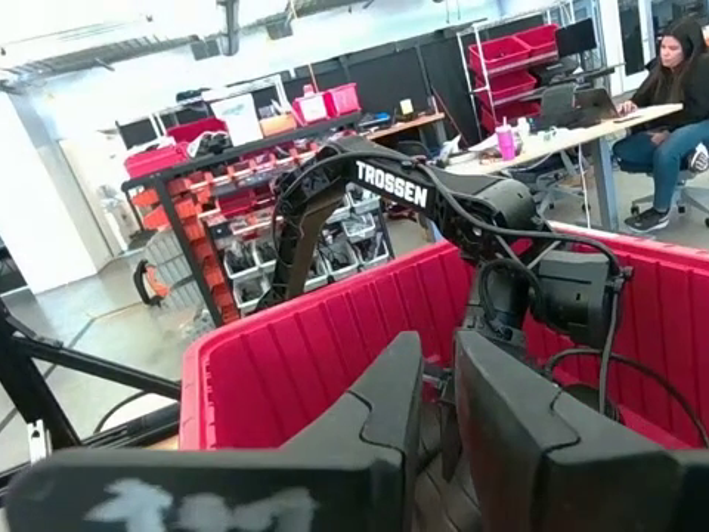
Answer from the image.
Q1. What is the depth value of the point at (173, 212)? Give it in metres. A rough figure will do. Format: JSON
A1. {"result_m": 2.5}

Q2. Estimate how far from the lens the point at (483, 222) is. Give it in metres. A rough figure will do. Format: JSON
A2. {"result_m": 0.4}

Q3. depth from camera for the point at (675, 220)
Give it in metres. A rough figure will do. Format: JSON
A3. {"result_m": 2.9}

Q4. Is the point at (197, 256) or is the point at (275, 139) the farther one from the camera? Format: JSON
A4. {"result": "point at (197, 256)"}

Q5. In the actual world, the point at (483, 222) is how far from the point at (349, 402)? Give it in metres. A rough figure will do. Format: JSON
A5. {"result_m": 0.3}

